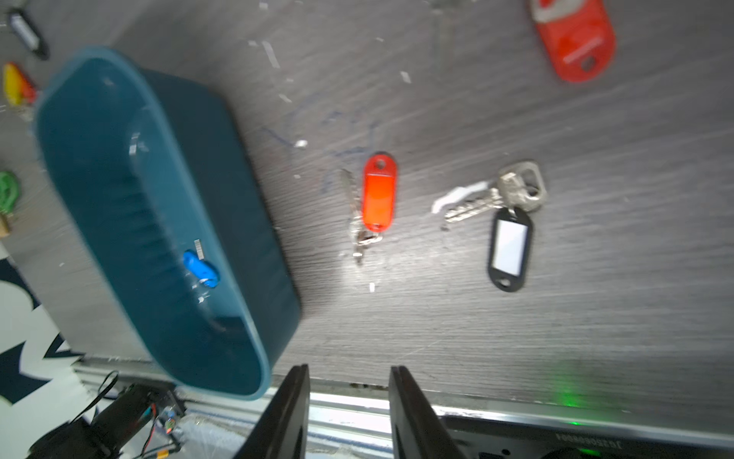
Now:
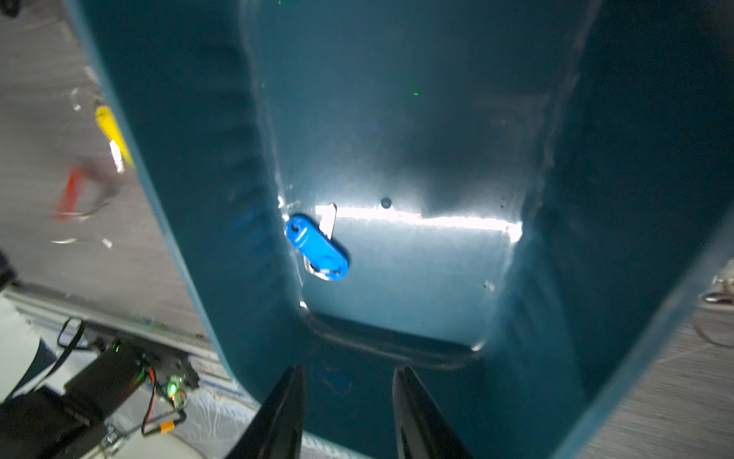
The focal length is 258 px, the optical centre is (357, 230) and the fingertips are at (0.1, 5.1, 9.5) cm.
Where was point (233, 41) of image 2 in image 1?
[129, 172]
